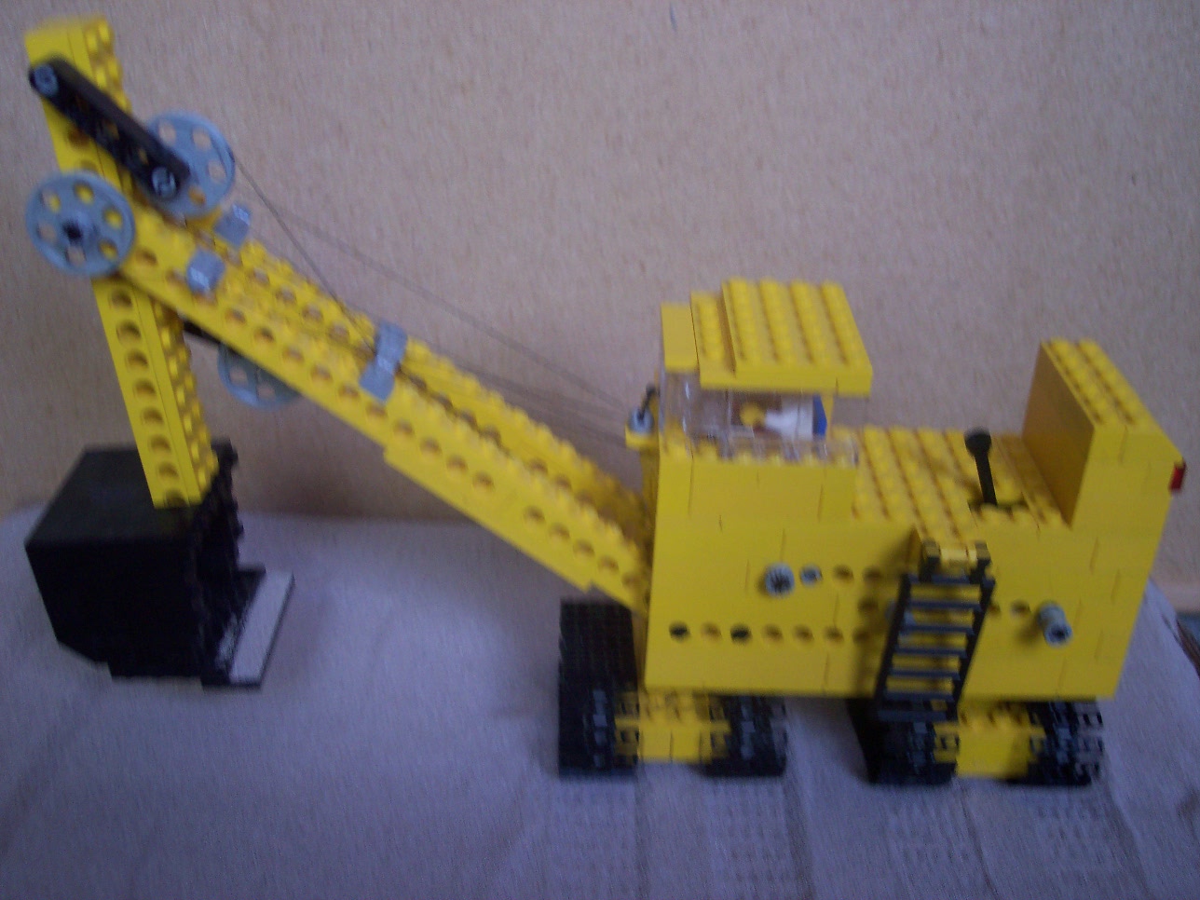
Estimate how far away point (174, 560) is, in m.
0.34
